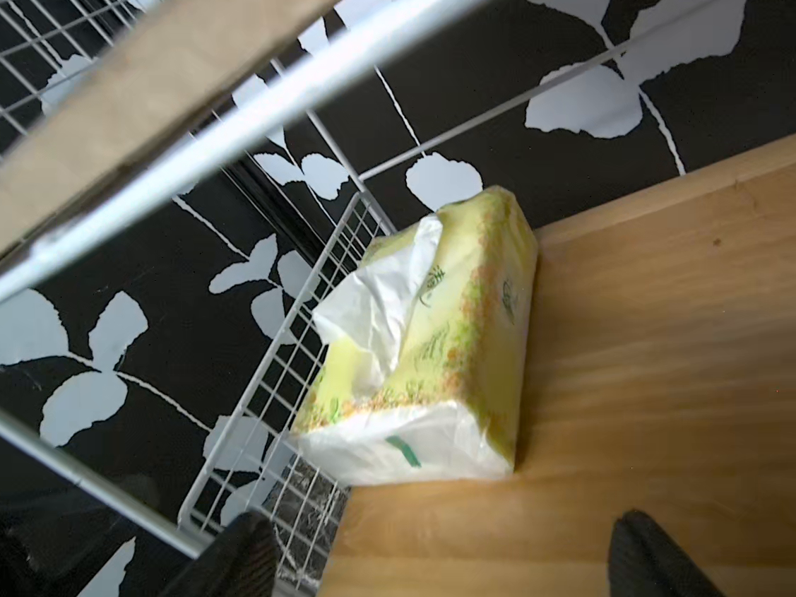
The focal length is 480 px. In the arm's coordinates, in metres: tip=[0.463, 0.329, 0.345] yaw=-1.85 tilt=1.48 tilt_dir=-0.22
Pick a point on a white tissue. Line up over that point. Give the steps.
White tissue: pixel (364, 311)
Where the gripper would land: (437, 528)
Error right in the image ≈ -0.047 m
Error up in the image ≈ 0.108 m
Image right, in the arm's axes = (cos(yaw), sin(yaw)) = (cos(-1.85), sin(-1.85)) = (-0.276, -0.961)
Image up, in the arm's axes = (-sin(yaw), cos(yaw)) = (0.961, -0.276)
Move = error right × image right + error up × image up = -0.047 × (-0.276, -0.961) + 0.108 × (0.961, -0.276) = (0.117, 0.015) m
Target = tip + move = (0.463, 0.329) + (0.117, 0.015) = (0.580, 0.344) m
Distance to move = √(0.117² + 0.015²) = 0.118 m
Lined up before the move (within 0.02 m)? 0.118 ≥ 0.02, so no
